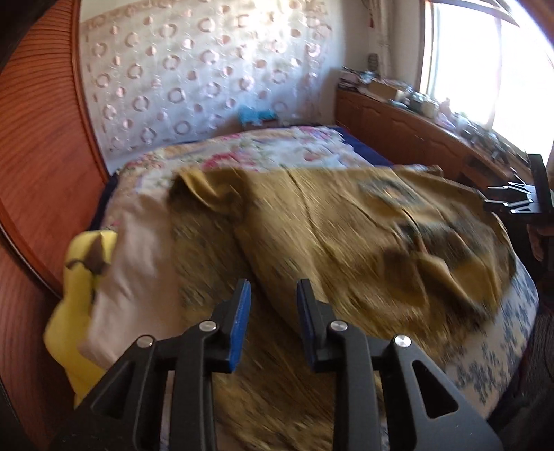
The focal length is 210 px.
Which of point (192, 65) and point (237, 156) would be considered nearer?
point (237, 156)

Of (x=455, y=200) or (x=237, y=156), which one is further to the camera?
(x=237, y=156)

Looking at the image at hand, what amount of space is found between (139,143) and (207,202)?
193.0cm

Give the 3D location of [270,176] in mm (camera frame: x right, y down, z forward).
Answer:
(-7, -75, 286)

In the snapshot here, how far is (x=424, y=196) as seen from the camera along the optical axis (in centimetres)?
32.1

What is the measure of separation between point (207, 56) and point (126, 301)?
192.2cm

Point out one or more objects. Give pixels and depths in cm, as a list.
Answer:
- mustard-gold patterned cloth garment (346, 236): 24.6 cm

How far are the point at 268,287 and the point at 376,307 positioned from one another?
0.350 ft

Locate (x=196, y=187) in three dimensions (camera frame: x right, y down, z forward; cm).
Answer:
(-8.9, -4.8, 22.4)

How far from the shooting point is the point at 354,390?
44 mm

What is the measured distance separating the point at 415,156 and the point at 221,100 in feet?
5.49

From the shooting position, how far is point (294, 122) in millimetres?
1938

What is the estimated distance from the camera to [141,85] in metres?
1.20

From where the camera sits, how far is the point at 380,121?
1484 millimetres

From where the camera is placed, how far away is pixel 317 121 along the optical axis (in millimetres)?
2021

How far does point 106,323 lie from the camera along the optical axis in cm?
14.6

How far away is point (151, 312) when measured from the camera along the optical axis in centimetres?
16.6

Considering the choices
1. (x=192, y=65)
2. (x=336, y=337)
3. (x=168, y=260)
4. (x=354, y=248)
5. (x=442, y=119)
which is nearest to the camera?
(x=336, y=337)
